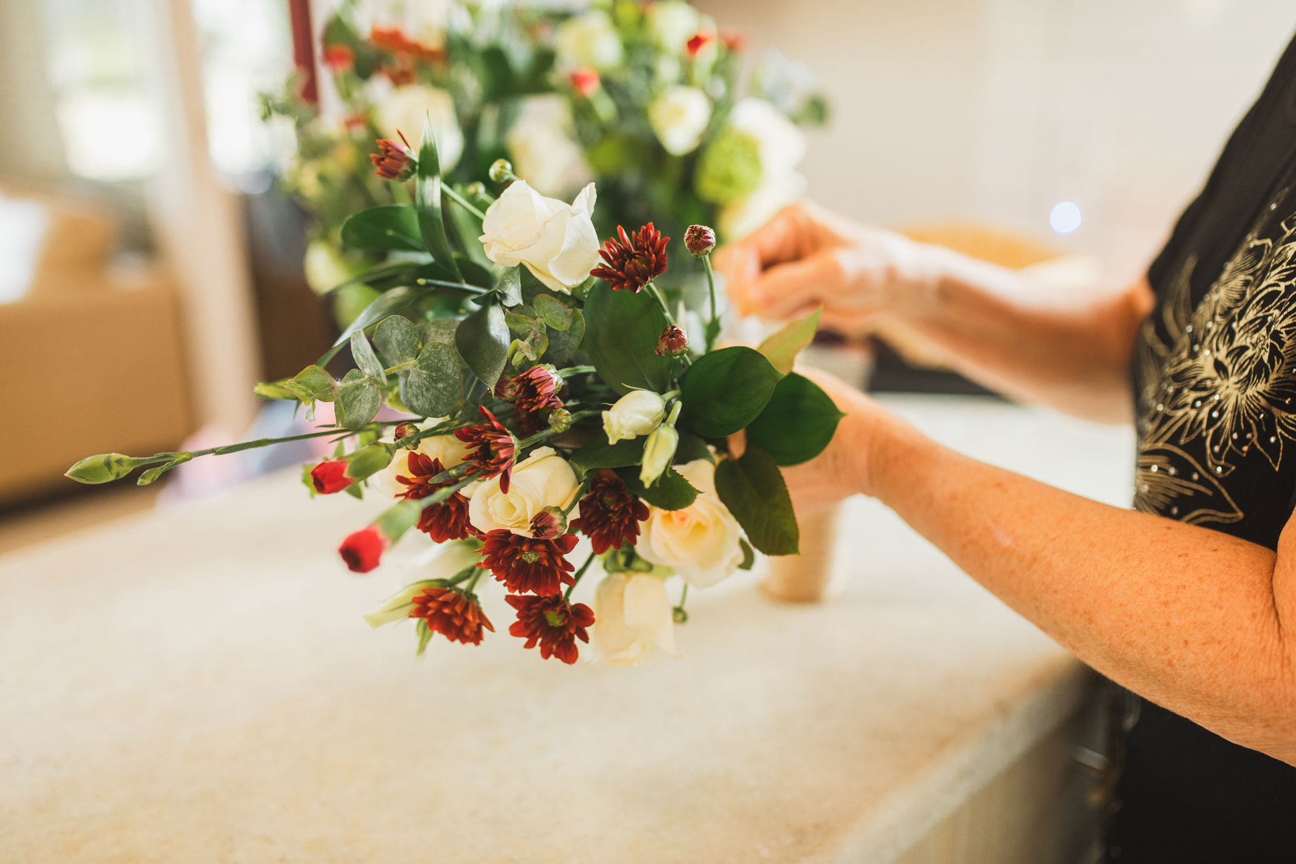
**Work out how far the white rose at [693, 532] is from the camera's viewpoint. Use centimetres. Answer in JSON.**
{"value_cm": 64.5}

**Work out how far the flower bouquet at [544, 417] is from the camera's viewpoint. Use centimetres. Answer in JSON.**
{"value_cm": 62.3}

**quick q: the spot at [1284, 681] under 40 centimetres from the cam? Answer in JSON.**
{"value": false}

**What distance separates the spot at [1066, 576] from the camera? Use centimetres. Answer in JSON.**
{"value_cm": 69.0}

